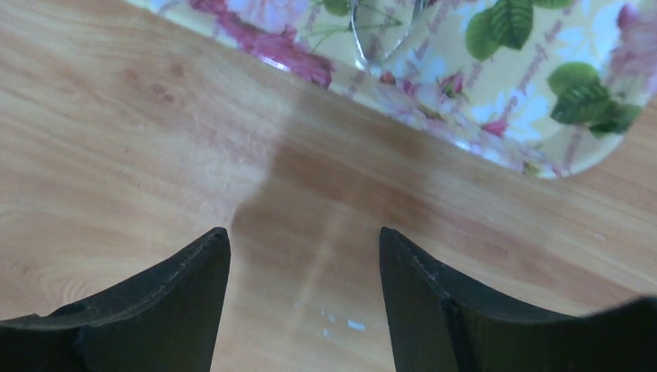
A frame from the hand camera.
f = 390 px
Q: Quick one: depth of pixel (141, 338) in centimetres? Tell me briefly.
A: That's 7 cm.
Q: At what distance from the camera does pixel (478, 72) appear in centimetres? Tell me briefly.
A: It's about 14 cm away.
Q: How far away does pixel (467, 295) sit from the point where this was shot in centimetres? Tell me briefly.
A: Pixel (467, 295) sits about 8 cm away.
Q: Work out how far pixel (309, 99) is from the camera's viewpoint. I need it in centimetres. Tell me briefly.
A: I'd estimate 14 cm.
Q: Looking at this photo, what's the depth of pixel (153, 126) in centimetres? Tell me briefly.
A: It's roughly 15 cm from the lens.
